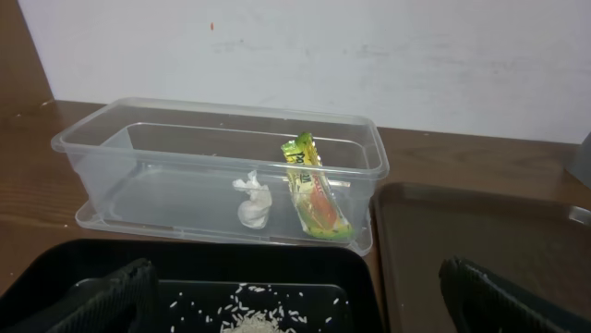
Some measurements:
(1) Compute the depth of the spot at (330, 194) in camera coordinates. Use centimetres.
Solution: Approximately 28.2 cm.
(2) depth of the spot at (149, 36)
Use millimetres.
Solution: Approximately 544 mm.
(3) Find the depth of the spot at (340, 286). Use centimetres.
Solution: Approximately 28.0 cm.
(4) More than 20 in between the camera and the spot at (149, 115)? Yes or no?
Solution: No.
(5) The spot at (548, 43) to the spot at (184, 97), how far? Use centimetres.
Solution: Approximately 66.6 cm.
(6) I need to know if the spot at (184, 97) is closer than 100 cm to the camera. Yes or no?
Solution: Yes.
